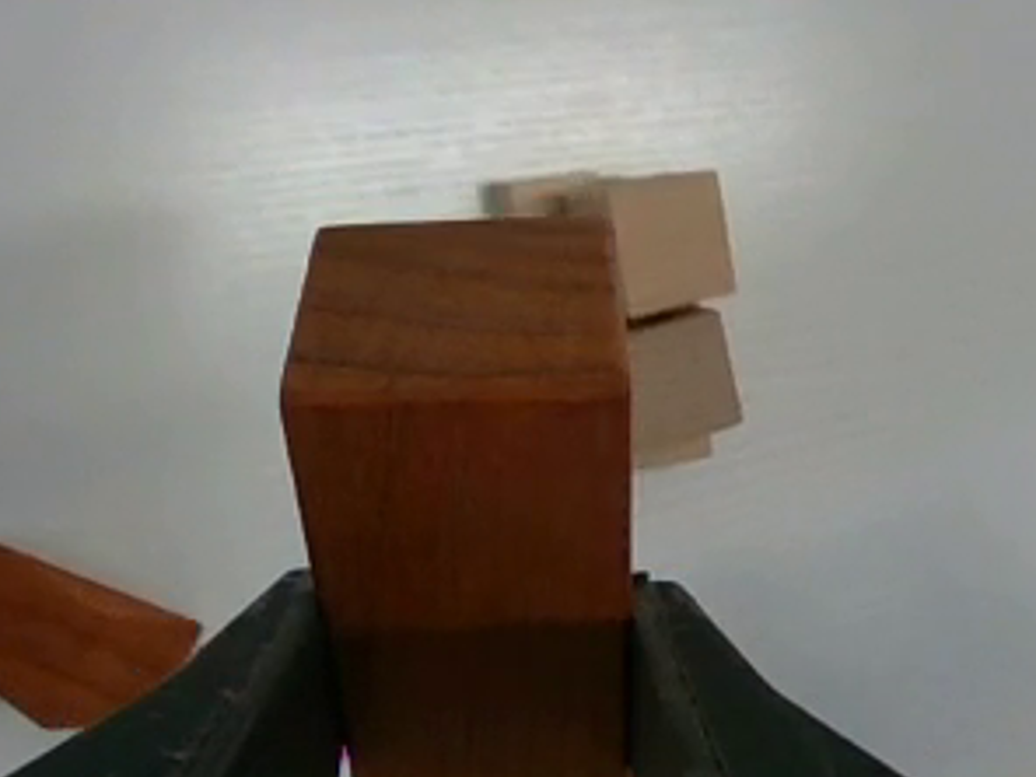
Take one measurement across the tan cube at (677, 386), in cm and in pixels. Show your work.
Physical size ≈ 3.2 cm
Opposite edges: (663, 319), (690, 445)
Size in the image = √((690 − 663)² + (445 − 319)²) = 129 px
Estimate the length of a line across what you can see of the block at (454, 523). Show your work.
Physical size ≈ 2.9 cm
Opposite edges: (304, 527), (626, 520)
Size in the image = √((626 − 304)² + (527 − 520)²) = 322 px
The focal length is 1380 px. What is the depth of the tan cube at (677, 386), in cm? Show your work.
Depth = focal length × physical size / size in the image = 1380 × 3.2 / 129 = 34.2 cm
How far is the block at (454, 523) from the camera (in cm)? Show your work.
Depth = focal length × physical size / size in the image = 1380 × 2.9 / 322 = 12.4 cm
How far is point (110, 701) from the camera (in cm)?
32.3
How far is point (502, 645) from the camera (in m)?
0.132
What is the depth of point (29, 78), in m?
0.313
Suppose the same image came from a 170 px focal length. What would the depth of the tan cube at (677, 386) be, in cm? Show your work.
Depth = focal length × physical size / size in the image = 170 × 3.2 / 129 = 4.2 cm
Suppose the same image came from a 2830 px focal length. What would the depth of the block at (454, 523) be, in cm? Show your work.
Depth = focal length × physical size / size in the image = 2830 × 2.9 / 322 = 25.5 cm
